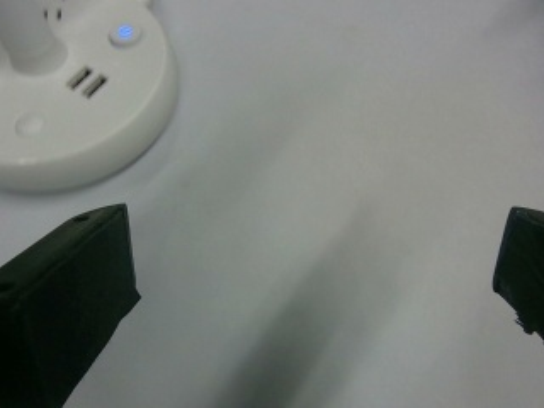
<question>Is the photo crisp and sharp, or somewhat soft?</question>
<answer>It's somewhat soft and grainy, without crisp detail.</answer>
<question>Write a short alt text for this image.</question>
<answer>A round white base with a glowing blue button sits on a pale surface, with dark gripper jaws at the left and right edges.</answer>
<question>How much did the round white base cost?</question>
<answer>I can't tell its price from the photo.</answer>
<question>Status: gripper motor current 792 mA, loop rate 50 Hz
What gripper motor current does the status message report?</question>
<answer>792 mA</answer>
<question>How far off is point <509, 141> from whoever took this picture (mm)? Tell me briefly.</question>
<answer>Relative to the camera, point <509, 141> sits at a depth of 209 millimetres.</answer>
